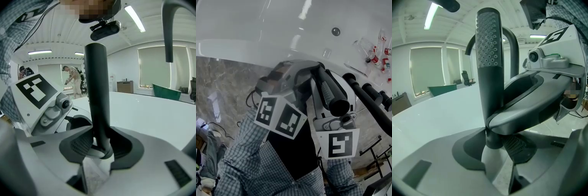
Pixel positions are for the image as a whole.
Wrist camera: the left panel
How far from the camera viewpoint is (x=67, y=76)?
13.882 feet

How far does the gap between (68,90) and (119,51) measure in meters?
4.617

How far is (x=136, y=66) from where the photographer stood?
2511mm

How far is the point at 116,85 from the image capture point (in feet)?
12.598

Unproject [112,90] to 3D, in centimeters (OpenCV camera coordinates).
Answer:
(97.8, -51.0, 381.9)

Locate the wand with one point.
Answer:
(97, 96)

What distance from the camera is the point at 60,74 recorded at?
3.873m

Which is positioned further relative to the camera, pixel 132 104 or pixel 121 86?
pixel 121 86

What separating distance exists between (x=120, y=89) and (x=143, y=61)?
6.597 ft

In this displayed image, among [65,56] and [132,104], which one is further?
[65,56]

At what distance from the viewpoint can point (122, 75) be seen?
127.91 inches

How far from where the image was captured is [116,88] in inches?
152.53

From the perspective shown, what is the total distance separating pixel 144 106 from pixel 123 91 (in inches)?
108.41

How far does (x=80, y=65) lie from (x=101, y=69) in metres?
5.439

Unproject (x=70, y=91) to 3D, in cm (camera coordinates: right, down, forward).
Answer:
(-226.6, -53.9, 444.8)

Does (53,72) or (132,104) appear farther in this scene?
(53,72)

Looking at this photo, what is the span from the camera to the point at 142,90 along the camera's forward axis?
8.457ft

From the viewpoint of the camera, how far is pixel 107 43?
2.368 metres
